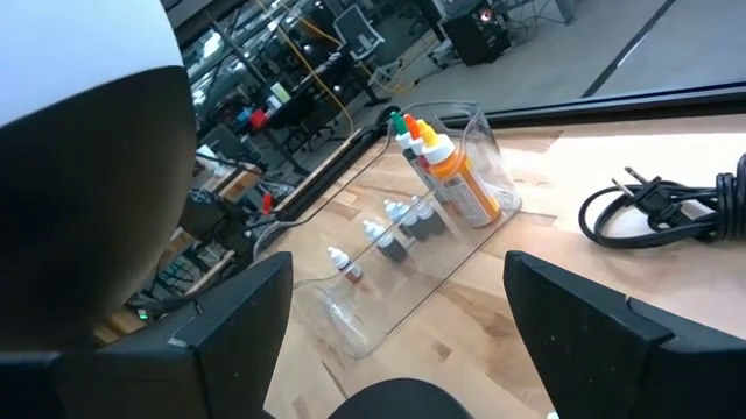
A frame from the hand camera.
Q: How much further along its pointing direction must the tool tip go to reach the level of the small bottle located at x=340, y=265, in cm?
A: 28.7 centimeters
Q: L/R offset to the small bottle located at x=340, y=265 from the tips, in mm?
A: 47 millimeters to the left
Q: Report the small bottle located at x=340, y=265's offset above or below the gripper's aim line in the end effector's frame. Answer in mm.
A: 159 millimeters down
